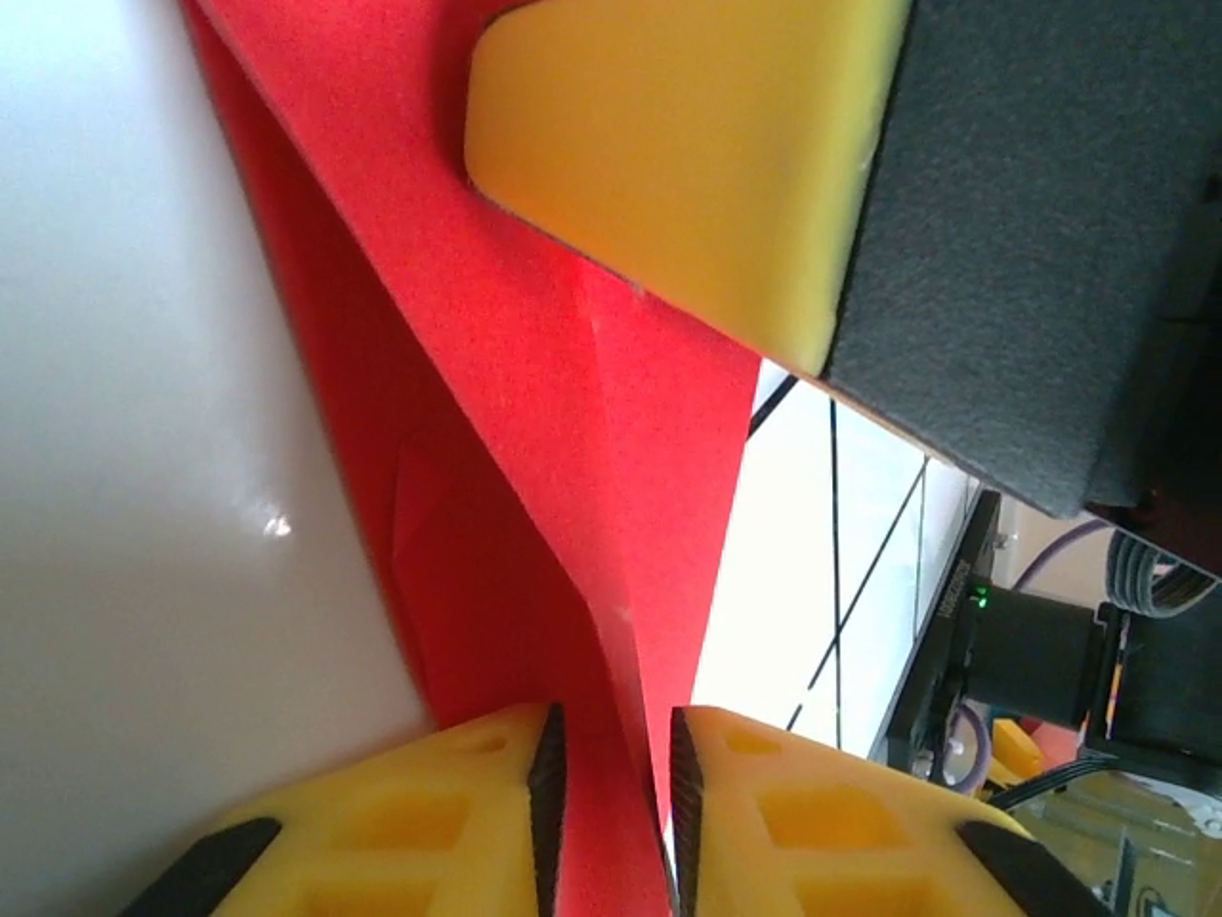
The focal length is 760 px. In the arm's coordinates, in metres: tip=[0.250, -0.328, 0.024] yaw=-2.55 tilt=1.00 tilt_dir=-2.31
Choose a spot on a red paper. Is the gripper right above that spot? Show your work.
Red paper: pixel (537, 425)
Going straight down, the gripper lands at: (618, 738)
Gap right in the image ≈ -0.003 m
Gap up in the image ≈ 0.039 m
Image right, in the arm's axes = (cos(yaw), sin(yaw)) = (cos(-2.55), sin(-2.55)) = (-0.830, -0.558)
Image up, in the arm's axes = (-sin(yaw), cos(yaw)) = (0.558, -0.830)
Move = gap right × image right + gap up × image up = -0.003 × (-0.830, -0.558) + 0.039 × (0.558, -0.830) = (0.024, -0.031) m
Target = tip + move = (0.250, -0.328) + (0.024, -0.031) = (0.274, -0.359) m
Length of the move = √(0.024² + (-0.031)²) = 0.039 m
Lined up (within 0.02 m)? 0.039 ≥ 0.02, so no
